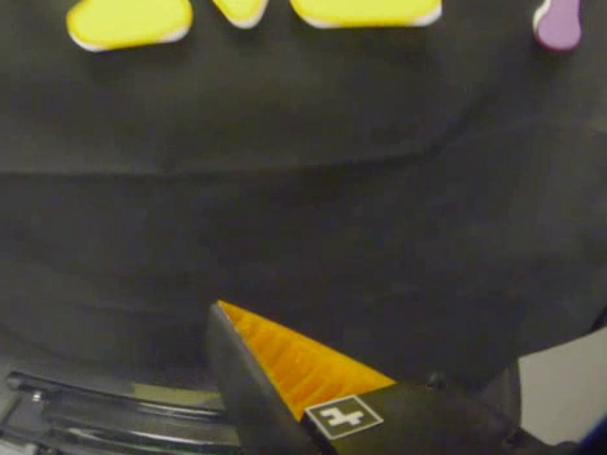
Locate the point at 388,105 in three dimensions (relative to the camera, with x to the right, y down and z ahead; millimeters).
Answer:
(97, -134, 417)

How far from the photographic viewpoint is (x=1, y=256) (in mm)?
494

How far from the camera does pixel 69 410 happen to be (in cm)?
34.5

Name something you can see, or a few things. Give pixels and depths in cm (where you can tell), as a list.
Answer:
- black cloth wall (94, 197): 43.8 cm
- clear lid (119, 416)

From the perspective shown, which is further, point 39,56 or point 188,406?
point 188,406

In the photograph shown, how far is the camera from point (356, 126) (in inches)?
16.78

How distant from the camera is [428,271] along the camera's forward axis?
0.62 meters

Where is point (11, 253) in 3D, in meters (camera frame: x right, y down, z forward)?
(-0.406, 0.059, 0.491)

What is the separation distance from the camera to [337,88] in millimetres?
393

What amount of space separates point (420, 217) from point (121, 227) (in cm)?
38.2

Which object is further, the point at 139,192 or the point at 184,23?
the point at 139,192

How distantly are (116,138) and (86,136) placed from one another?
33mm

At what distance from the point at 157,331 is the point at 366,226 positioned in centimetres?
37.8

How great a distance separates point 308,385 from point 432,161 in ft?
1.37

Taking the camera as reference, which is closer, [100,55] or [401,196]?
[100,55]

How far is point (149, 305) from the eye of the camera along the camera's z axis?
1.935 ft

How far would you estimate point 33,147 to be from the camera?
0.38 meters

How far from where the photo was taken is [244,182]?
17.75 inches
